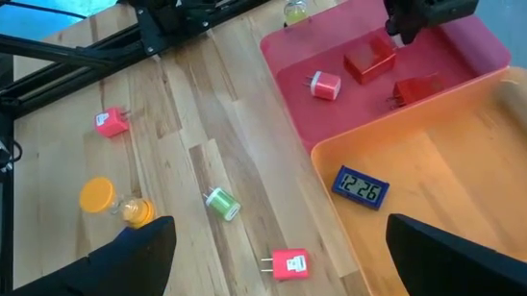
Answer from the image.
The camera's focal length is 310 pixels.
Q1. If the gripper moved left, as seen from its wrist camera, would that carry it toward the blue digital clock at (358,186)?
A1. no

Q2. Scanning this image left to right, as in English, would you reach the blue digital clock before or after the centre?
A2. after

